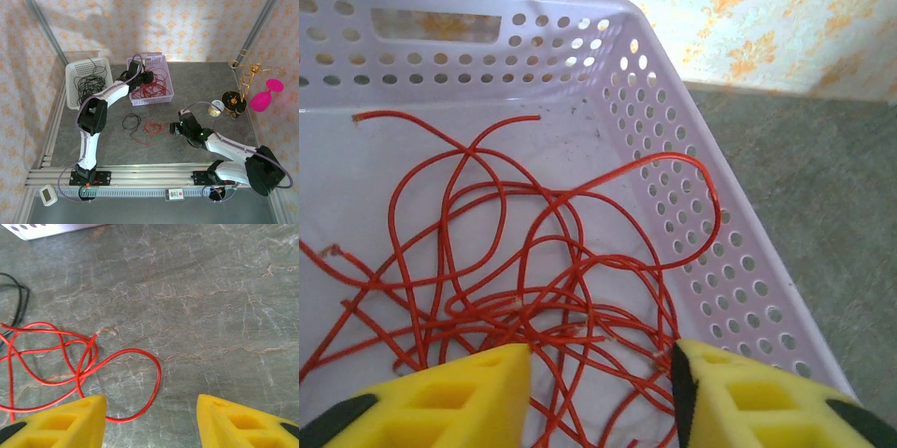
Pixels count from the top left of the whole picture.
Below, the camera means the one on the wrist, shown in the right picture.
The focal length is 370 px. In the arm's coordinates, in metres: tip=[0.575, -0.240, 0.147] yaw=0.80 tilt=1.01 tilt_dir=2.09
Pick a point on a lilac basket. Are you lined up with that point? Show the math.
Lilac basket: at (738, 271)
Where the gripper would land if lowered vertically: (509, 392)
Gap right in the picture ≈ 0.111 m
Gap up in the picture ≈ 0.062 m
Picture right, in the arm's axes = (cos(yaw), sin(yaw)) = (cos(0.80), sin(0.80)) = (0.697, 0.717)
Picture up, in the arm's axes = (-sin(yaw), cos(yaw)) = (-0.717, 0.697)
Move = gap right × picture right + gap up × picture up = 0.111 × (0.697, 0.717) + 0.062 × (-0.717, 0.697) = (0.033, 0.123) m
Goal = tip + move = (0.575, -0.240) + (0.033, 0.123) = (0.608, -0.117) m
Length of the move = √(0.033² + 0.123²) = 0.127 m
Lined up (within 0.02 m)? 0.127 ≥ 0.02, so no
